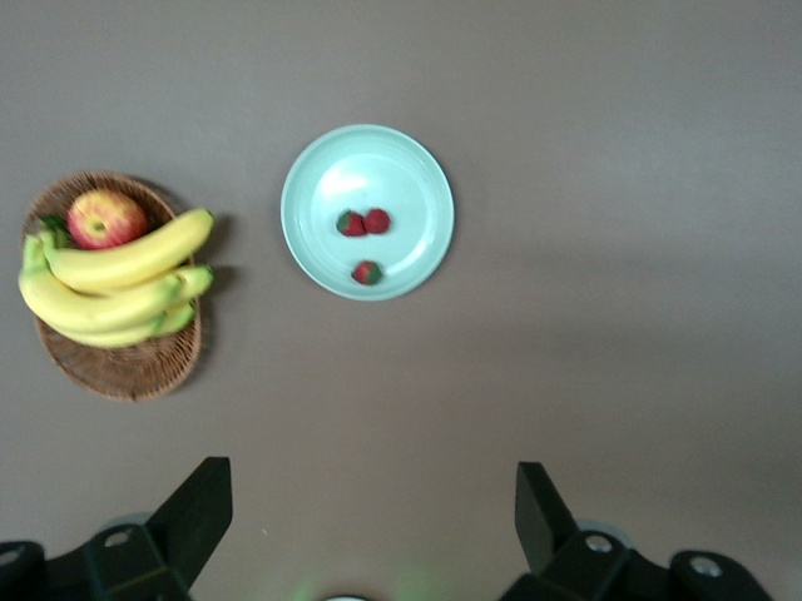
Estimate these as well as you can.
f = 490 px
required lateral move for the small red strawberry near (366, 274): Left
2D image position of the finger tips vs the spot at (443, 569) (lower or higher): Higher
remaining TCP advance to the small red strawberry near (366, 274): 42.0 cm
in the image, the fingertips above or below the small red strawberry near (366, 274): Below
